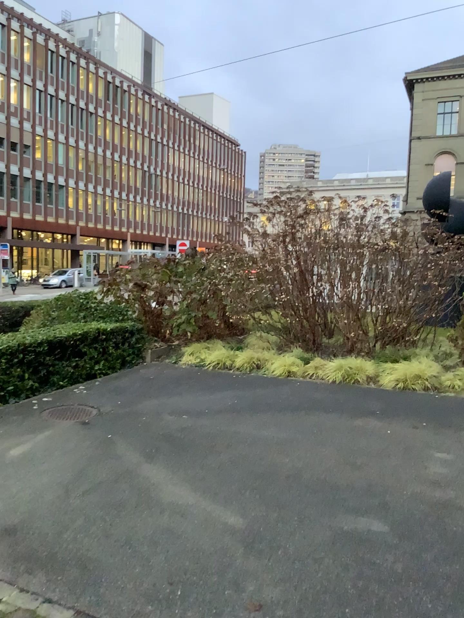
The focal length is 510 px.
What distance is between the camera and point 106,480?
3941 millimetres

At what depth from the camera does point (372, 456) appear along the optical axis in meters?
4.50

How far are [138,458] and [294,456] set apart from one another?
136 centimetres

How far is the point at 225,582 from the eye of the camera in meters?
2.65

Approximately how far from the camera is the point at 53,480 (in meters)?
3.94

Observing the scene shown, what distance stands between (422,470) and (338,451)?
734 mm

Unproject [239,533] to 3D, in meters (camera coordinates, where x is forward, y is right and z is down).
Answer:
(3.16, 0.05, 1.42)

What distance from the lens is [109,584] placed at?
261 cm

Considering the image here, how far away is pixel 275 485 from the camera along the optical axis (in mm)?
3895

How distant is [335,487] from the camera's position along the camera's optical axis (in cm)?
385

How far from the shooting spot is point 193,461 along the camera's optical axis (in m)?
4.38

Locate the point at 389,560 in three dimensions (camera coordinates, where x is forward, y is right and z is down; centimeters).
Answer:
(289, 89, 145)

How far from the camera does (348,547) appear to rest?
3004 millimetres

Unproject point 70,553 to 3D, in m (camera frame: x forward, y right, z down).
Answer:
(2.90, -0.91, 1.42)
